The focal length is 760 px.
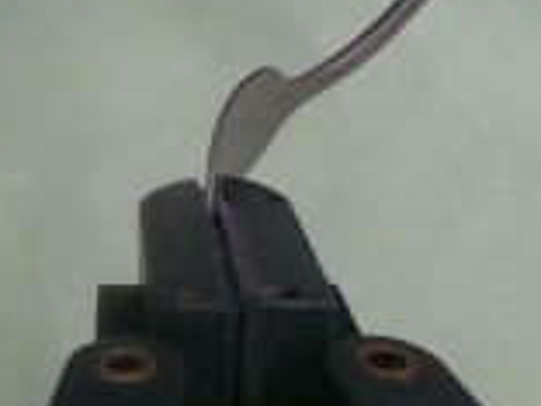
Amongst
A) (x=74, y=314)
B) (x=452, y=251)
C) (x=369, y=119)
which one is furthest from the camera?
(x=369, y=119)

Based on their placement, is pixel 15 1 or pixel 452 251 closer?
pixel 452 251

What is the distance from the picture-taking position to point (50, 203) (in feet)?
0.730

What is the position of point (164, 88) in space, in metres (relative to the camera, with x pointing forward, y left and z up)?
(0.250, 0.036, 0.038)

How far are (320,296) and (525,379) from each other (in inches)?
5.50

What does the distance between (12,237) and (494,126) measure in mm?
153

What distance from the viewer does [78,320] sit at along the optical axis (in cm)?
20.2

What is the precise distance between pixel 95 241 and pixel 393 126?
101 mm

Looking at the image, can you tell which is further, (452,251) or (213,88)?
(213,88)

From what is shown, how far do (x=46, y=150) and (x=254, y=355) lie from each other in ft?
0.558

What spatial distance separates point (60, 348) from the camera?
0.198 metres

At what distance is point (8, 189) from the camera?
8.81 inches

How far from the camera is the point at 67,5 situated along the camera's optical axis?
10.56 inches

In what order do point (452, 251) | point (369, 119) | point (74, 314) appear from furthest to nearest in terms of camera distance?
point (369, 119) > point (452, 251) > point (74, 314)

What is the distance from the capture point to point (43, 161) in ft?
0.755

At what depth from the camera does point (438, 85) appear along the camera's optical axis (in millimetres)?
258

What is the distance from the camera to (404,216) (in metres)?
0.229

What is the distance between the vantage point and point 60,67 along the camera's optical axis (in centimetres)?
25.2

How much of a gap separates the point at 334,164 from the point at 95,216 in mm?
75

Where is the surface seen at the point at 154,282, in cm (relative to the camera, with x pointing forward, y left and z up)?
(8.4, 1.3, -0.9)

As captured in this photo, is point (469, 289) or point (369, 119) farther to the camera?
point (369, 119)

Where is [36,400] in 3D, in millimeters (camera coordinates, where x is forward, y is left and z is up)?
(189, 61, -52)
